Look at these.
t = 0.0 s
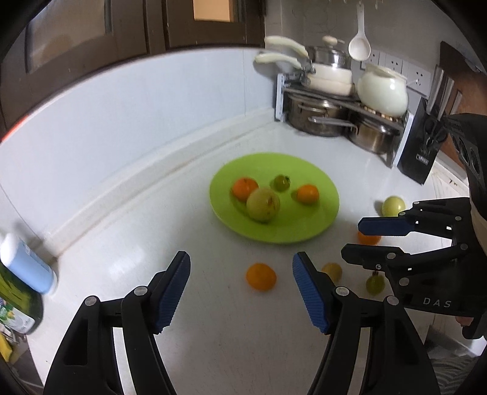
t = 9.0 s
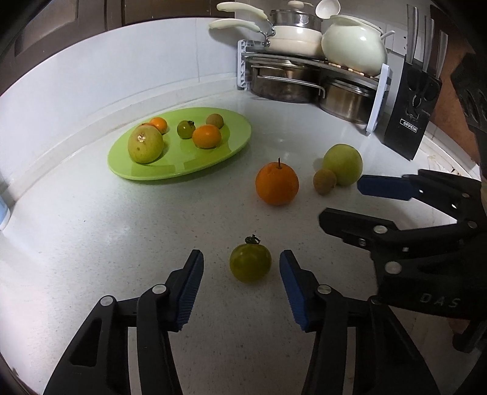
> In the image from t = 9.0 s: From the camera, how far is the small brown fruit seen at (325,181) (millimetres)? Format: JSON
{"estimate_mm": 176}
